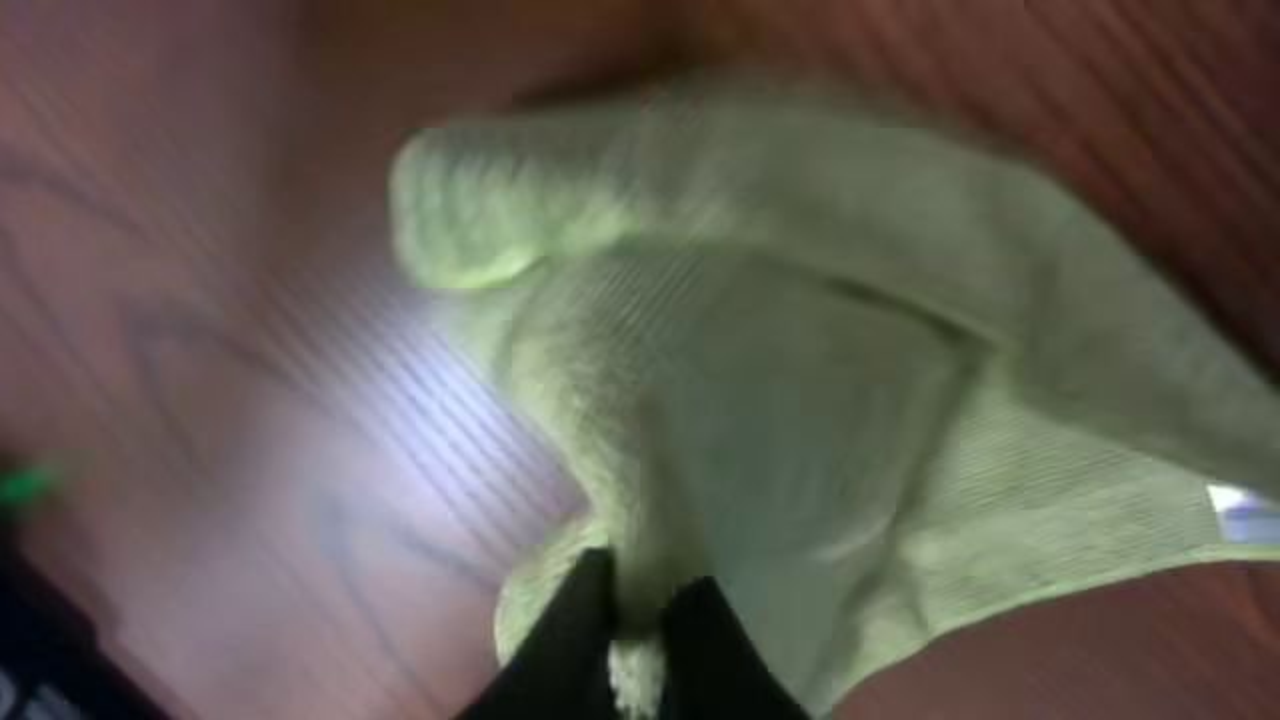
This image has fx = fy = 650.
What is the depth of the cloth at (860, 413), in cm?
21.6
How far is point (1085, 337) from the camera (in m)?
0.186
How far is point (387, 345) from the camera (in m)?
0.243
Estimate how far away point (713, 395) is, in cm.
20.4
